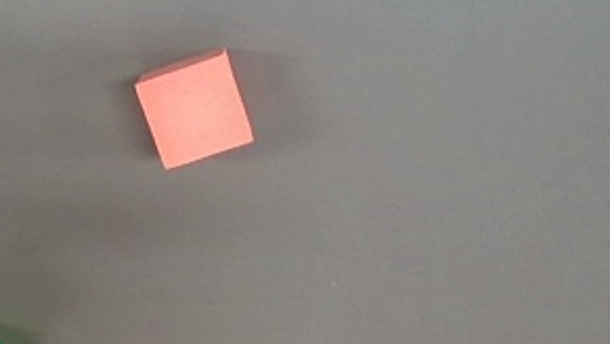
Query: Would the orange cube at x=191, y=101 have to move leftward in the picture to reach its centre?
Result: No
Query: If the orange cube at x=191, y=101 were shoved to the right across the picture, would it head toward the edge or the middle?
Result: The middle
